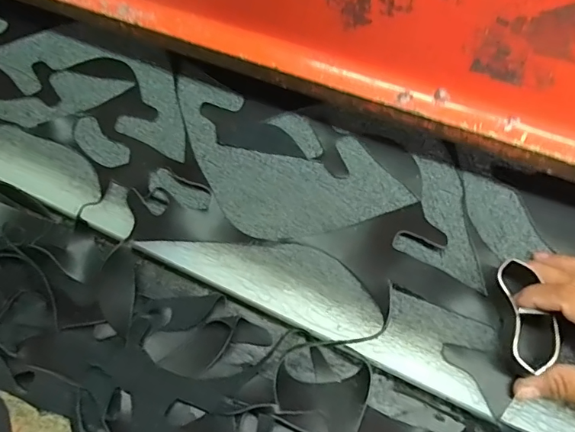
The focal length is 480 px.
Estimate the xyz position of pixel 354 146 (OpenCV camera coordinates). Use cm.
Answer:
(6.3, -6.5, 44.1)

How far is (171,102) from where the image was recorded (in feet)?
1.55

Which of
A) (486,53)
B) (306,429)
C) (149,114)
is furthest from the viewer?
(149,114)

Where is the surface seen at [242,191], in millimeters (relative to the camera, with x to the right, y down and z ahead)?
(-41, -23, 434)

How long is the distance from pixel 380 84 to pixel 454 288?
176 millimetres

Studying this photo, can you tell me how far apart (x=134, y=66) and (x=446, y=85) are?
0.31 metres

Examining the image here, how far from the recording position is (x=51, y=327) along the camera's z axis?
417 millimetres

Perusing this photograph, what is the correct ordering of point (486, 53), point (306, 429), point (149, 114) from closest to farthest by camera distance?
point (486, 53) < point (306, 429) < point (149, 114)

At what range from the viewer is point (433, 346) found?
0.38 metres

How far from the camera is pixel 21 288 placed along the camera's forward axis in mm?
440

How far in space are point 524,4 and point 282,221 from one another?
24.3 centimetres

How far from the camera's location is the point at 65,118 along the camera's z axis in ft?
1.53

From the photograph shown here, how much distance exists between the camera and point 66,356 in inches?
15.78

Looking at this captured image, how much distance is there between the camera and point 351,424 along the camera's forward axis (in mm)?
379

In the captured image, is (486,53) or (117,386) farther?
(117,386)

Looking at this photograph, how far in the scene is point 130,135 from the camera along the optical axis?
0.47m

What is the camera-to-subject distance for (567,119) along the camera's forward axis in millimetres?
339

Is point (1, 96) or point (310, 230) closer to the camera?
point (310, 230)

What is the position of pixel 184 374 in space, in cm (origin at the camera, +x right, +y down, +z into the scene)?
(-8.6, 13.1, 40.9)

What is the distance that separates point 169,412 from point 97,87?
0.32 m

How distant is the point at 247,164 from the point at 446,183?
180 mm

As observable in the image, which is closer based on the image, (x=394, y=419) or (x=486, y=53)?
(x=486, y=53)

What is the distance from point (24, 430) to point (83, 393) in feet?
0.19
